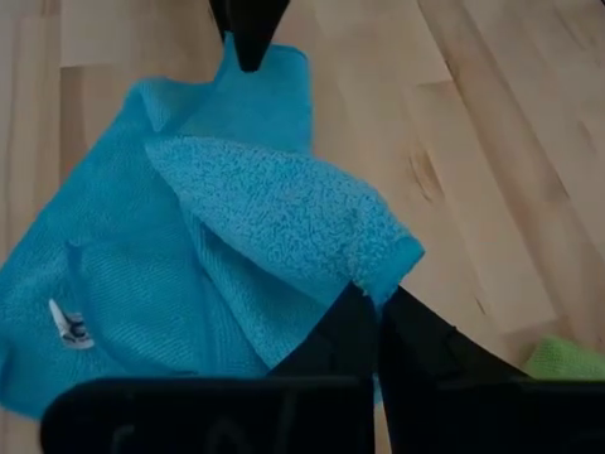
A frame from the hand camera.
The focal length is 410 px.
<question>Looking at this photo, what's the depth of the point at x=37, y=97 in centimeters? Tell me briefly.</question>
<answer>It's 27.0 cm away.</answer>
<question>How far does the point at x=216, y=85 lie from the point of view of this shot in centimeters? Tell me briefly.</question>
<answer>Its depth is about 27.6 cm.</answer>
<question>closer one? the point at x=315, y=358 / the point at x=188, y=351
Tell me briefly.</question>
<answer>the point at x=315, y=358</answer>
<question>How far from the camera would you say the point at x=188, y=76 is in centimeters? Tell me briefly.</question>
<answer>Close to 28.8 cm.</answer>
<question>Distance of the point at x=93, y=299 from the lens in centimeters? Tell me briefly.</question>
<answer>Roughly 20.7 cm.</answer>
<question>Quick one: depth of the point at x=183, y=273 in centimeters? Tell me briefly.</question>
<answer>About 21.5 cm.</answer>
<question>Please compute the straight-line distance between the point at x=37, y=97 and the point at x=93, y=299. (Unit: centimeters) Tell me briefly.</question>
<answer>Estimated: 14.6 cm.</answer>
